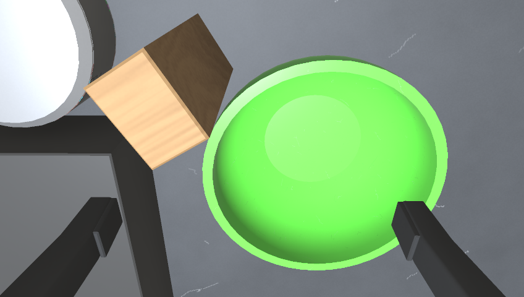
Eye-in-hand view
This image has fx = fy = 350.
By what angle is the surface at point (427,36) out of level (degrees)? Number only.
0

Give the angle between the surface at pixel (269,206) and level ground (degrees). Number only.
54

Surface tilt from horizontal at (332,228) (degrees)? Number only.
65

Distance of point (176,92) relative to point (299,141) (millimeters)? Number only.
109

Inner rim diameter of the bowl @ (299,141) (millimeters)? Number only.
102

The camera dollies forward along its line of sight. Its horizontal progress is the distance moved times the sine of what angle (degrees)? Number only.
27

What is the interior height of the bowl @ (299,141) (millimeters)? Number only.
43

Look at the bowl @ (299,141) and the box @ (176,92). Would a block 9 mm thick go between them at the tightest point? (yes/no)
no

